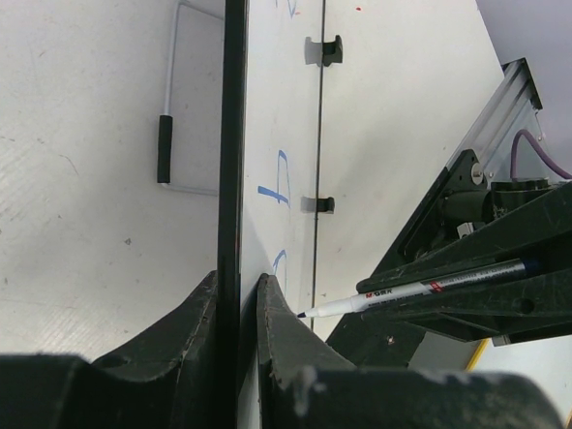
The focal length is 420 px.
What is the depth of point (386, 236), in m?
0.486
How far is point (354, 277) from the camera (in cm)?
45.8
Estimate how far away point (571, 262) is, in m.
0.203
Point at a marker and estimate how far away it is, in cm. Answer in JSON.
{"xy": [514, 268], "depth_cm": 21.6}
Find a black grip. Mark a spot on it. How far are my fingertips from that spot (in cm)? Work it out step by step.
Where the fingertips would meet: pixel (239, 283), depth ≈ 14.9 cm
Black grip: pixel (166, 121), depth ≈ 33.2 cm
Forward = object depth − fingertip depth = 33.2 − 14.9 = 18.3 cm
Right of the fingertips ≈ -6.4 cm
Down from the fingertips ≈ -10.7 cm
Total distance = √(forward² + right² + down²) = √(18.3² + (-6.4)² + (-10.7)²) = 22.1 cm
